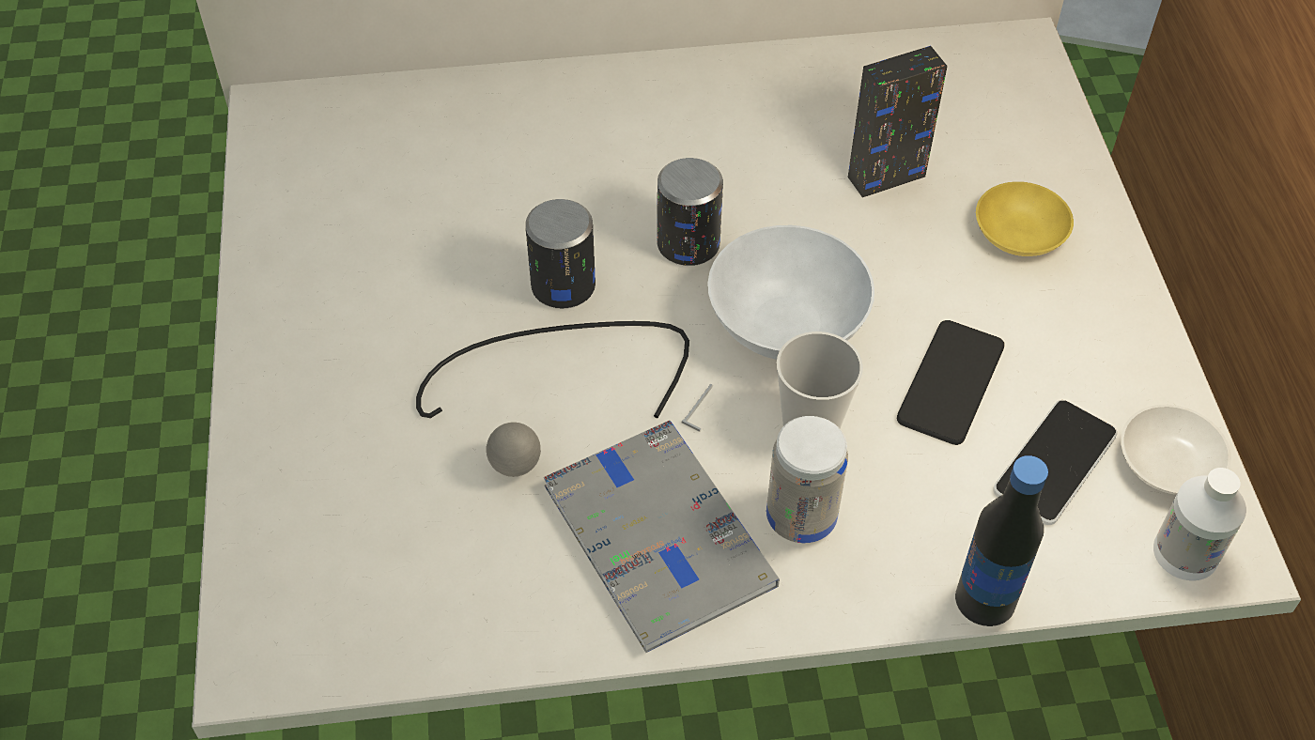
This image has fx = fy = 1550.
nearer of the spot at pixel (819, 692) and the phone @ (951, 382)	The phone @ (951, 382).
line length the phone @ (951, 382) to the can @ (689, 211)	0.34 metres.
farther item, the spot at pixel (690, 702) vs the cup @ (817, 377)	The spot at pixel (690, 702).
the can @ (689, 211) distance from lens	1.73 metres.
